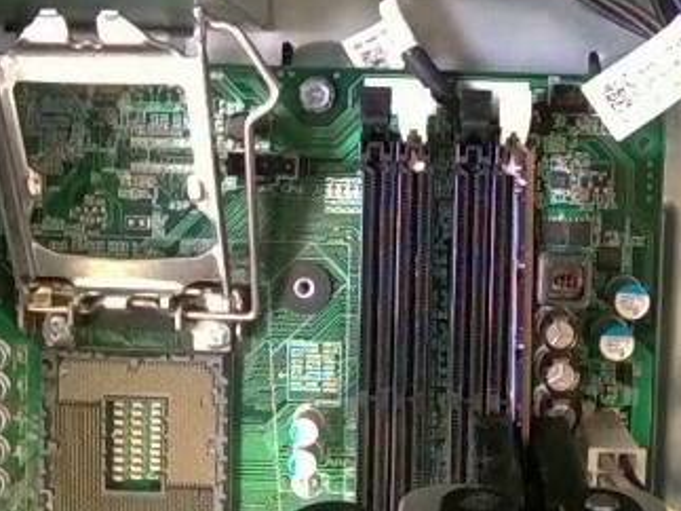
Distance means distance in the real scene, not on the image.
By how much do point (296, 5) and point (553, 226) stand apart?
0.079 meters

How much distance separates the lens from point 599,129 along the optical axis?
180 millimetres

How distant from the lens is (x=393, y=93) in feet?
0.562

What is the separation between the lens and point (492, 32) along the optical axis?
0.622ft

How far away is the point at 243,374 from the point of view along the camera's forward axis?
0.199 metres

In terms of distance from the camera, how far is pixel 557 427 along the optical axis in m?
0.162

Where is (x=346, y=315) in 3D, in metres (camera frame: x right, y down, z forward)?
(0.002, 0.013, 0.193)

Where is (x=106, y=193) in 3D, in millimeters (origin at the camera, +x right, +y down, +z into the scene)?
(-52, -15, 198)

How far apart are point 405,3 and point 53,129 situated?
85 mm

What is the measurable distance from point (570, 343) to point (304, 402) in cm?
6.2

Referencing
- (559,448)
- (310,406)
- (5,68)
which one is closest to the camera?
(559,448)

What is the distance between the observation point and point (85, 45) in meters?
0.168

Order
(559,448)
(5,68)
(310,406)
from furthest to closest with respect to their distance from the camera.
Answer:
(310,406), (5,68), (559,448)

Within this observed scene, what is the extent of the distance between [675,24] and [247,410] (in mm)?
126

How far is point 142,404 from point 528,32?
123 millimetres

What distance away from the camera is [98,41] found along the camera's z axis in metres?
0.167

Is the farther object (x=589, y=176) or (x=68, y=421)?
(x=68, y=421)

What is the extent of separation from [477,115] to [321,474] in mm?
90

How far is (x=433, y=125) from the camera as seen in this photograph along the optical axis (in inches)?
6.87

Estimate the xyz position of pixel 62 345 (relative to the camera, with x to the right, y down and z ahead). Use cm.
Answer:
(-6.2, 2.0, 20.3)

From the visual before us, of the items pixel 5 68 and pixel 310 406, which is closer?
pixel 5 68

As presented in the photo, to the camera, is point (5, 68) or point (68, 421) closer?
point (5, 68)

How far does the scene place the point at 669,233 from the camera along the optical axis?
0.619ft
